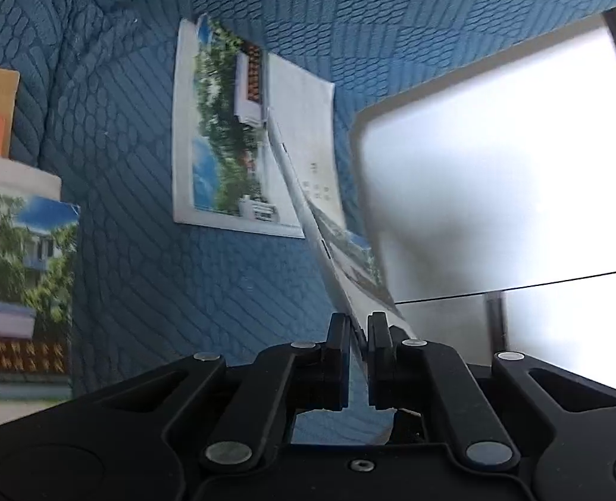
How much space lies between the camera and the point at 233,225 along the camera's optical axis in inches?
13.25

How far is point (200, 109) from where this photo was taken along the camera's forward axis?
326mm

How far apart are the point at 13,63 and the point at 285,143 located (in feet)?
0.85

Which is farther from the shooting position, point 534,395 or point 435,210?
point 435,210

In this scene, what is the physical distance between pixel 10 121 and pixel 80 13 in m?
0.10

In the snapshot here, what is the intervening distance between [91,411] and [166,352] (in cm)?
20.4

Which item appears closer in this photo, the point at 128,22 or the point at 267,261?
the point at 128,22

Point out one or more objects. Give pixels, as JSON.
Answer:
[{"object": "thin photo-cover booklet", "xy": [316, 222]}]

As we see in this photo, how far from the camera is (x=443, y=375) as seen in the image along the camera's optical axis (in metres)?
0.09

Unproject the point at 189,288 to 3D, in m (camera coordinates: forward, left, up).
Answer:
(0.292, 0.080, -0.026)

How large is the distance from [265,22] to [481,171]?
1.060 ft

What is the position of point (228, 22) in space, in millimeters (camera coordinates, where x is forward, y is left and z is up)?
(334, 71, 188)

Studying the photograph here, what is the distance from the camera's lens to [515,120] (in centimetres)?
48.6

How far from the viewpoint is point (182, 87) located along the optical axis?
0.31 metres

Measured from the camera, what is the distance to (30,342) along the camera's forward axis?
15.9 cm

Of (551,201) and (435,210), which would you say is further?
(435,210)

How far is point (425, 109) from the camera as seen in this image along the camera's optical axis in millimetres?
556

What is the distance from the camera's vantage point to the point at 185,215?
11.79 inches
